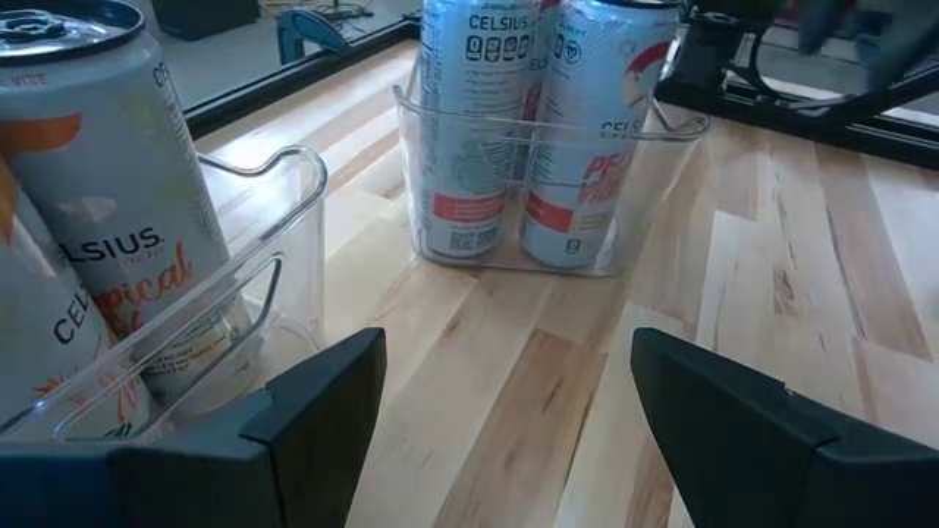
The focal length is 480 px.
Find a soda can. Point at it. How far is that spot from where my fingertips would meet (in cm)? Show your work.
Where the fingertips would meet: at (516, 351), depth ≈ 11.0 cm
Soda can: at (477, 31), depth ≈ 21.1 cm
Forward = object depth − fingertip depth = 21.1 − 11.0 = 10.1 cm
Right of the fingertips ≈ -0.8 cm
Down from the fingertips ≈ -12.5 cm
Straight-line distance = √(forward² + right² + down²) = √(10.1² + (-0.8)² + (-12.5)²) = 16.1 cm
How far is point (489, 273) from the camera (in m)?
0.309
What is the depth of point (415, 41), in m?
0.630
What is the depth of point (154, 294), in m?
0.161
